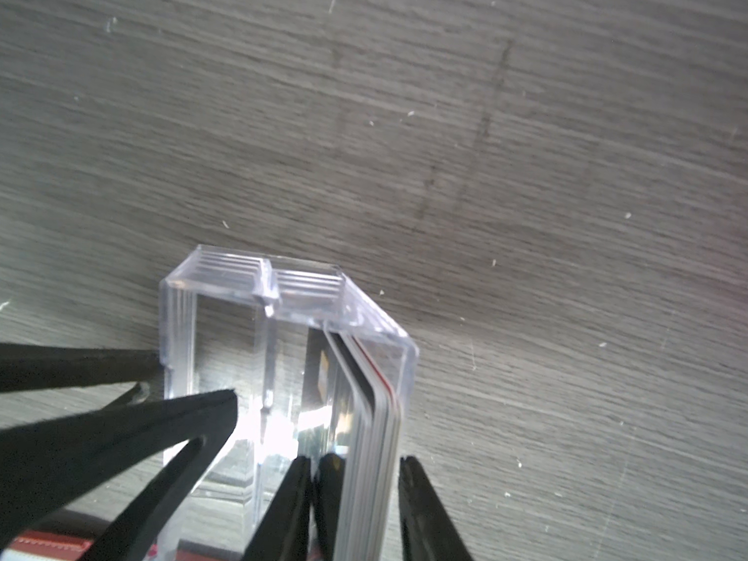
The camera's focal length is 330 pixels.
Q: How far apart are the jaw tips and the holder at pixel [52, 543]? (in inches)
A: 6.6 inches
